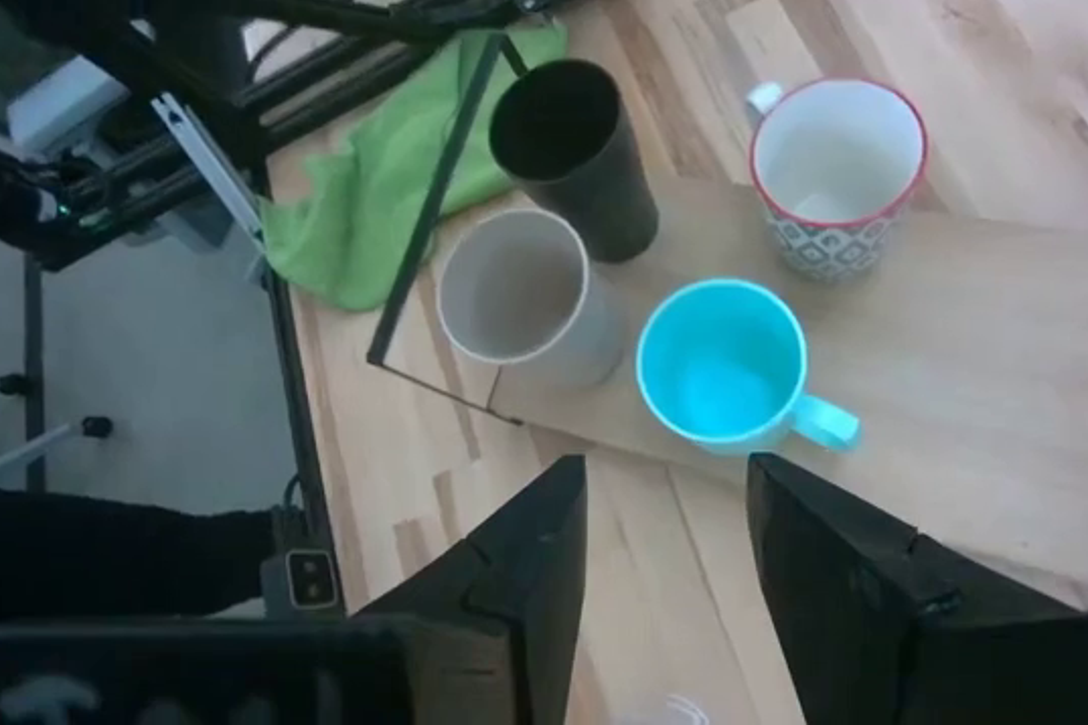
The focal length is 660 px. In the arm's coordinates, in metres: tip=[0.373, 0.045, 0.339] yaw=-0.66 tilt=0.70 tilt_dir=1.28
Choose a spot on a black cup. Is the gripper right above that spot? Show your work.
Black cup: pixel (564, 144)
Where the gripper would land: (774, 539)
Offset right in the picture ~ -0.104 m
Offset up in the picture ~ 0.232 m
Picture right, in the arm's axes = (cos(yaw), sin(yaw)) = (cos(-0.66), sin(-0.66)) = (0.790, -0.613)
Picture up, in the arm's axes = (-sin(yaw), cos(yaw)) = (0.613, 0.790)
Move = offset right * picture right + offset up * picture up = -0.104 * (0.790, -0.613) + 0.232 * (0.613, 0.790) = (0.060, 0.247) m
New position = tip + move = (0.373, 0.045) + (0.060, 0.247) = (0.433, 0.292) m
Distance to move = sqrt(0.060**2 + 0.247**2) = 0.254 m
Lined up (within 0.02 m)? 0.254 >= 0.02, so no
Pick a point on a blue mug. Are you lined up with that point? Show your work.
Blue mug: pixel (720, 343)
Where the gripper would land: (774, 539)
Offset right in the picture ~ -0.021 m
Offset up in the picture ~ 0.114 m
Picture right, in the arm's axes = (cos(yaw), sin(yaw)) = (cos(-0.66), sin(-0.66)) = (0.790, -0.613)
Picture up, in the arm's axes = (-sin(yaw), cos(yaw)) = (0.613, 0.790)
Move = offset right * picture right + offset up * picture up = -0.021 * (0.790, -0.613) + 0.114 * (0.613, 0.790) = (0.053, 0.103) m
New position = tip + move = (0.373, 0.045) + (0.053, 0.103) = (0.426, 0.148) m
Distance to move = sqrt(0.053**2 + 0.103**2) = 0.116 m
Lined up (within 0.02 m)? 0.116 >= 0.02, so no
